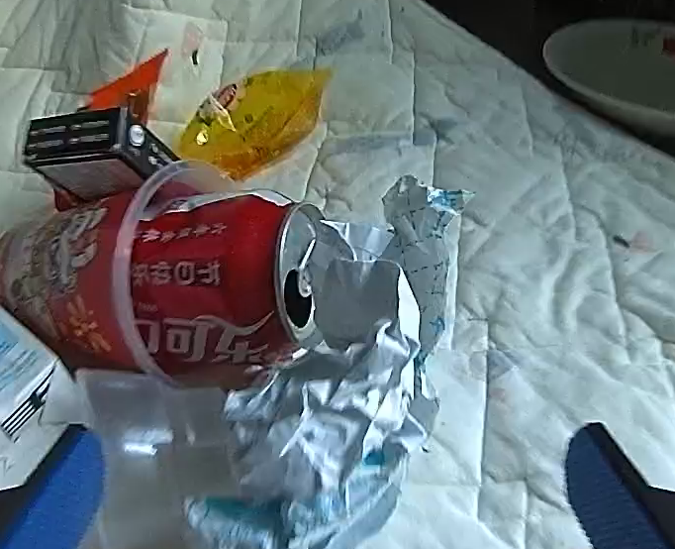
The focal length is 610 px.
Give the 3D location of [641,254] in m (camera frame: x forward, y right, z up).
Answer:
(0.266, 0.146, 0.009)

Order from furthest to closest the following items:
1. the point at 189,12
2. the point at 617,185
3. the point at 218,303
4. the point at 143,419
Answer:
the point at 189,12 > the point at 617,185 > the point at 218,303 > the point at 143,419

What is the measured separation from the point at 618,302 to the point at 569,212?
66 mm

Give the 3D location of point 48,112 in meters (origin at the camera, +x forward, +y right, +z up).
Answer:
(0.403, -0.213, 0.119)

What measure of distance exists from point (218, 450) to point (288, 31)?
35.0 centimetres

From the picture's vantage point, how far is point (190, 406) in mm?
187

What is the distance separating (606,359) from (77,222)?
0.22 metres

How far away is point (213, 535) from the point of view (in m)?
0.15

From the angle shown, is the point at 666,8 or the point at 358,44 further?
the point at 666,8

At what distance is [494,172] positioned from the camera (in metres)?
0.33

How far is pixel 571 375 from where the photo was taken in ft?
0.73

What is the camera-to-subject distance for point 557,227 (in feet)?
0.95

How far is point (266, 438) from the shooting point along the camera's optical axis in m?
0.14

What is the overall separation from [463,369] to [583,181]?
144 millimetres

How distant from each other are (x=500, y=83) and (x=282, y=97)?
14.6 centimetres

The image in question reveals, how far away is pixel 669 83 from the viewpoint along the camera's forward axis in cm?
40.4

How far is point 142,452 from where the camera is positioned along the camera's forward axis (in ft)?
0.57

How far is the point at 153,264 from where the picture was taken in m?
0.20

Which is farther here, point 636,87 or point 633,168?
point 636,87

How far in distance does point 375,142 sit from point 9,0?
312 mm

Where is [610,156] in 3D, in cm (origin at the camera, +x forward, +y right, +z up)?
(32.5, 15.9, 6.8)

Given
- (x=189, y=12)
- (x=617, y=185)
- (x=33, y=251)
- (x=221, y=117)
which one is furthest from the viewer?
(x=189, y=12)

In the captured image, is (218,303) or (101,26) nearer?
(218,303)
